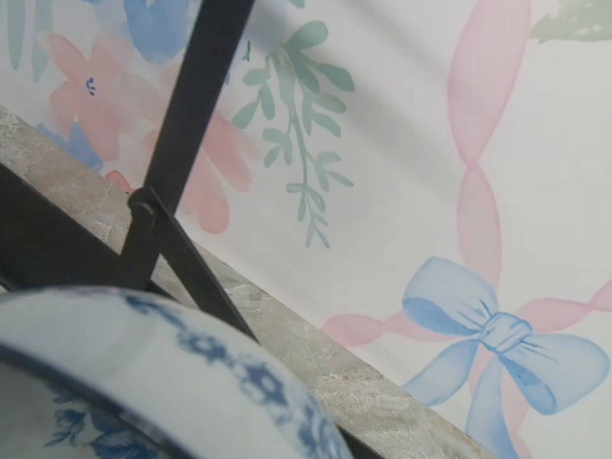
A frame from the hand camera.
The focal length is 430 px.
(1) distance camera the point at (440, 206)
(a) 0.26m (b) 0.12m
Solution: (a)
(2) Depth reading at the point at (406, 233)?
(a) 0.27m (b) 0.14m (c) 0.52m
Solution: (a)
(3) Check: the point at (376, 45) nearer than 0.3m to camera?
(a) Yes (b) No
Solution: (a)
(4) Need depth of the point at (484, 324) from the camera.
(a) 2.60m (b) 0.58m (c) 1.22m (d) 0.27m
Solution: (d)
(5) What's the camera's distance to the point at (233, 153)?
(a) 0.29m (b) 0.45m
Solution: (a)
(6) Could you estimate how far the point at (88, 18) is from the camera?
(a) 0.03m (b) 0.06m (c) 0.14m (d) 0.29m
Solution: (d)
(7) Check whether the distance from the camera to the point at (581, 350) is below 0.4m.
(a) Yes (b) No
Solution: (a)
